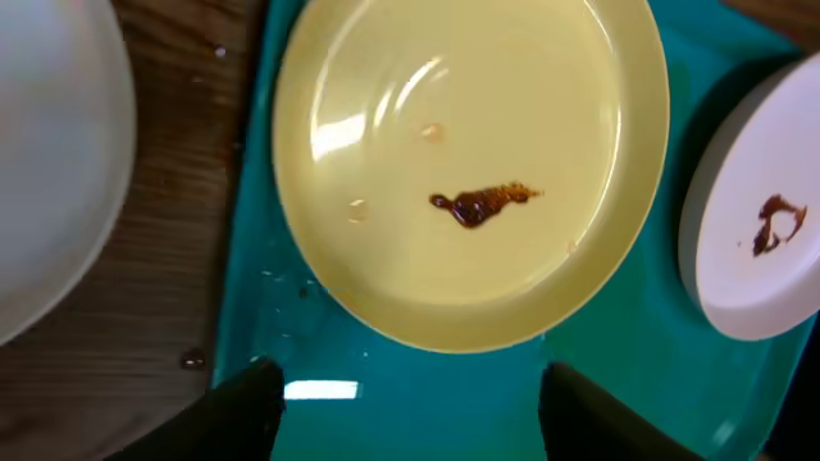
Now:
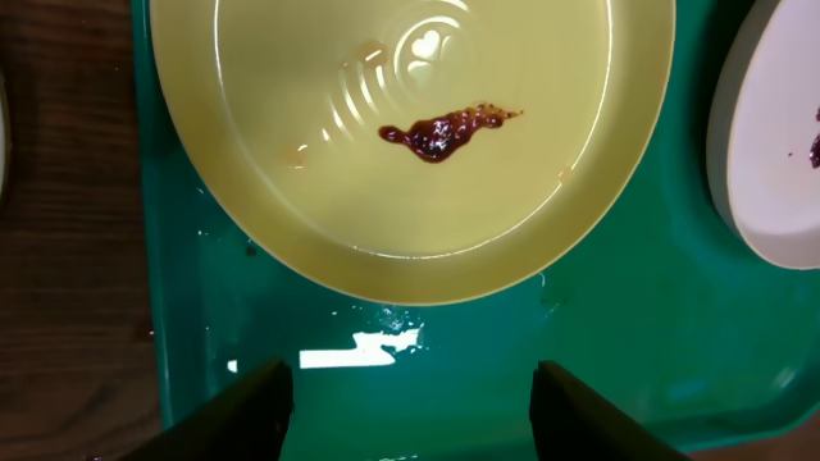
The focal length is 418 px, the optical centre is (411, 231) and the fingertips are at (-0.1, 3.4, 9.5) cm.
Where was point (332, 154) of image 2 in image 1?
[389, 213]
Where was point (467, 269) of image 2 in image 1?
[485, 322]
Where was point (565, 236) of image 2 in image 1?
[570, 300]
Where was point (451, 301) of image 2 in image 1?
[468, 351]
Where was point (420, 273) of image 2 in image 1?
[446, 322]
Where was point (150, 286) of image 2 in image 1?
[221, 307]
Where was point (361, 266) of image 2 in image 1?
[400, 312]
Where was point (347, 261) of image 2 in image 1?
[389, 307]
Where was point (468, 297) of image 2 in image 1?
[482, 348]
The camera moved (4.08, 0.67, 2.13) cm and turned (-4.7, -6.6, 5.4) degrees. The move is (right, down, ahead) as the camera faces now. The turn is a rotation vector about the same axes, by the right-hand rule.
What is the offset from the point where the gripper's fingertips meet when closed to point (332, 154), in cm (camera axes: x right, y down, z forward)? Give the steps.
Same point in image 1: (389, 213)
Lens distortion: small
Without the rotation = (389, 213) rotated by (4.7, 6.6, -5.4) degrees = (434, 178)
Parallax in x = 434 − 332 = 102 px
Pixels from centre = 434 − 411 = 23 px
Depth = (focal length × move right − pixels from centre × move ahead) ÷ parallax = (418 × 4.08 − 23 × 2.13) ÷ 102 = (1705.44 − 48.99) ÷ 102 = 1656.45 ÷ 102 = 16.2 cm
Right of the camera = (x − centre x) × depth ÷ focal length = (332 − 411) × 16.2 ÷ 418 = -3.1 cm
Down from the camera = (y − centre y) × depth ÷ focal length = (154 − 231) × 16.2 ÷ 418 = -3.0 cm
From the fingertips = (right, down, depth) − fingertips = (-3.1, -3.0, 16.2) − (-0.1, 3.4, 9.5) = (-3.0, -6.4, 6.7) cm
Between the fingers? no
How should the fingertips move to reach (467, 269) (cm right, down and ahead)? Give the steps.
Same point in image 1: (485, 322)
Lens distortion: small
Without the rotation = (485, 322) rotated by (4.7, 6.6, -5.4) degrees = (541, 279)
Parallax in x = 541 − 467 = 74 px
Pixels from centre = 541 − 411 = 130 px
Depth = (focal length × move right − pixels from centre × move ahead) ÷ parallax = (418 × 4.08 − 130 × 2.13) ÷ 74 = (1705.44 − 276.9) ÷ 74 = 1428.54 ÷ 74 = 19.3 cm
Right of the camera = (x − centre x) × depth ÷ focal length = (467 − 411) × 19.3 ÷ 418 = 2.6 cm
Down from the camera = (y − centre y) × depth ÷ focal length = (269 − 231) × 19.3 ÷ 418 = 1.8 cm
From the fingertips = (right, down, depth) − fingertips = (2.6, 1.8, 19.3) − (-0.1, 3.4, 9.5) = (2.7, -1.6, 9.8) cm
Between the fingers? no
